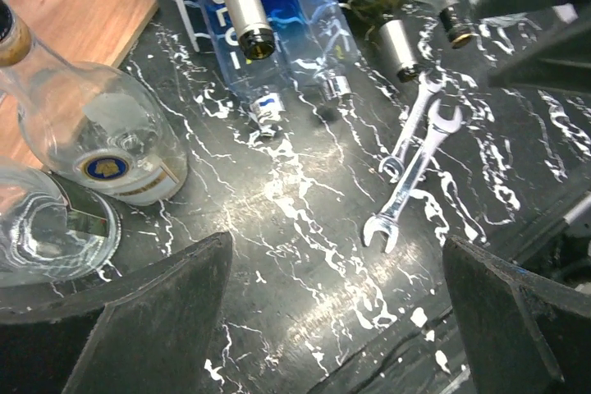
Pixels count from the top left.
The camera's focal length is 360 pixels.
To push the blue bottle at 254,77 toward the gripper, which side of it should your hand go on, left or right, as seen from the camera?
left

Tap the blue bottle at 254,77 on its side farthest from the small labelled bottle at 98,135. Does it scoot left or right as the camera sees it?
left

Suppose a grasp at the current spot misses the small labelled bottle at 98,135. Seen from the camera, which side of the small labelled bottle at 98,135 did the empty grasp land on, left or right?
right

